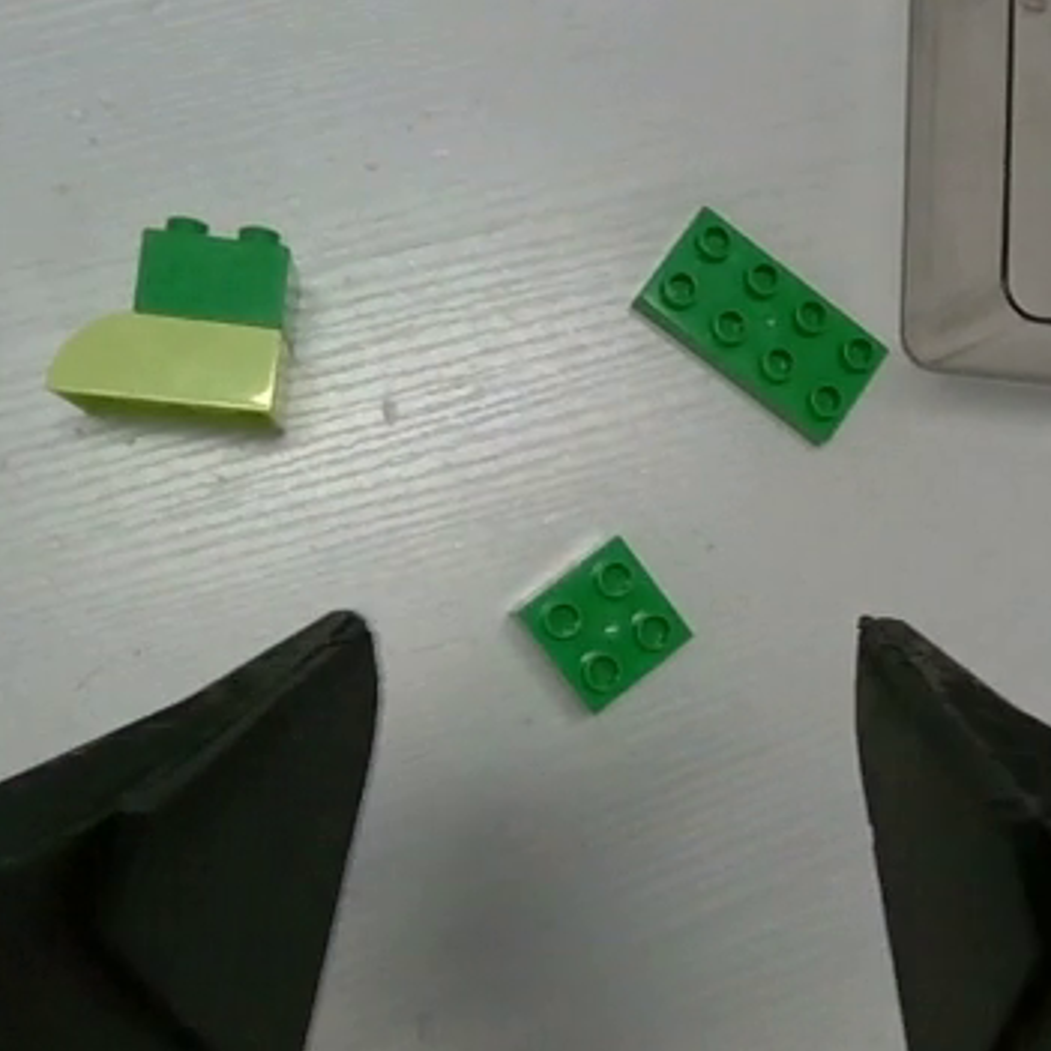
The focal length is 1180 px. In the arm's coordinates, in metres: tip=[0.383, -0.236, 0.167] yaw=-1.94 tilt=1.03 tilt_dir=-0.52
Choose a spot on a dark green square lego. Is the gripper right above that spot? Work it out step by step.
Dark green square lego: at (606, 627)
Going straight down, the gripper lands at: (488, 652)
Gap right in the image ≈ 0.026 m
Gap up in the image ≈ 0.006 m
Image right, in the arm's axes = (cos(yaw), sin(yaw)) = (cos(-1.94), sin(-1.94)) = (-0.361, -0.933)
Image up, in the arm's axes = (-sin(yaw), cos(yaw)) = (0.933, -0.361)
Move = gap right · image right + gap up · image up = 0.026 · (-0.361, -0.933) + 0.006 · (0.933, -0.361) = (-0.004, -0.026) m
Target = tip + move = (0.383, -0.236) + (-0.004, -0.026) = (0.379, -0.262) m
Length of the move = √((-0.004)² + (-0.026)²) = 0.026 m
Lined up (within 0.02 m)? 0.026 ≥ 0.02, so no
